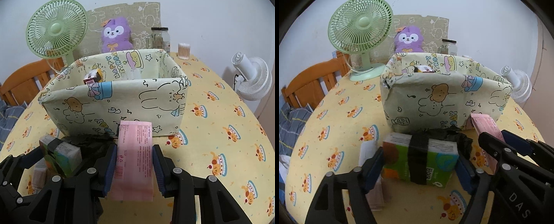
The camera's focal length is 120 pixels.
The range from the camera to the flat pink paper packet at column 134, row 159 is 109 millimetres.
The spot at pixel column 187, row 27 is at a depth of 461 millimetres.
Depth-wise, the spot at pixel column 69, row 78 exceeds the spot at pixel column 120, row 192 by 109 millimetres.
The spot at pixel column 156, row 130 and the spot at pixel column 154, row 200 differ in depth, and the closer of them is the spot at pixel column 154, row 200.
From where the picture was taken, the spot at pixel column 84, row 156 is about 129 millimetres away.
